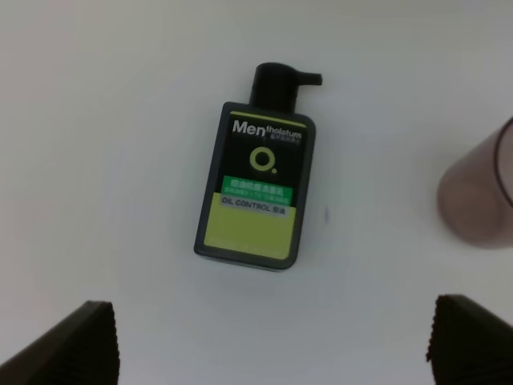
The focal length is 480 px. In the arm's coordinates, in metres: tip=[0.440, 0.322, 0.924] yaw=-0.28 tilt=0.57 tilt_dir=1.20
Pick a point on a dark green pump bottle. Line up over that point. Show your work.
Dark green pump bottle: at (254, 193)
Spot straight below the gripper: (247, 289)
Offset right in the picture ≈ 0.004 m
Offset up in the picture ≈ 0.058 m
Picture right, in the arm's axes = (cos(yaw), sin(yaw)) = (cos(-0.28), sin(-0.28)) = (0.961, -0.276)
Picture up, in the arm's axes = (-sin(yaw), cos(yaw)) = (0.276, 0.961)
Move = offset right × picture right + offset up × picture up = 0.004 × (0.961, -0.276) + 0.058 × (0.276, 0.961) = (0.020, 0.055) m
New position = tip + move = (0.440, 0.322) + (0.020, 0.055) = (0.460, 0.377) m
Length of the move = √(0.020² + 0.055²) = 0.059 m
Lined up before the move (within 0.02 m)? 0.059 ≥ 0.02, so no
